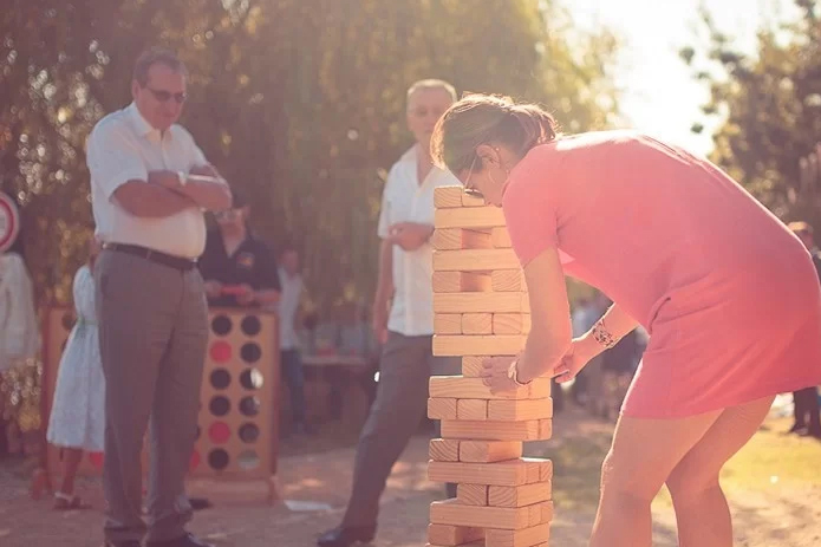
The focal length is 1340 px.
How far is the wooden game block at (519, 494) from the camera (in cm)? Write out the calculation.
Edges: (487, 497), (552, 492)
True size ≈ 22.4 cm
Apparent size = √((552 - 487)² + (497 - 492)²) = 65 px
Distance = focal length × true size / apparent size = 1340 × 22.4 / 65 = 461.8 cm
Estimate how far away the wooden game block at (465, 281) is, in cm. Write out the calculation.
Edges: (432, 281), (491, 281)
True size ≈ 21.7 cm
Apparent size = 491 - 432 = 59 px
Distance = focal length × true size / apparent size = 1340 × 21.7 / 59 = 492.8 cm
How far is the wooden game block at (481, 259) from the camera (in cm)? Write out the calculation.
Edges: (433, 261), (518, 258)
True size ≈ 31.1 cm
Apparent size = √((518 - 433)² + (261 - 258)²) = 85 px
Distance = focal length × true size / apparent size = 1340 × 31.1 / 85 = 490.3 cm
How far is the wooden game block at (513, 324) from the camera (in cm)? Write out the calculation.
Edges: (492, 323), (530, 323)
True size ≈ 13.6 cm
Apparent size = 530 - 492 = 38 px
Distance = focal length × true size / apparent size = 1340 × 13.6 / 38 = 479.6 cm
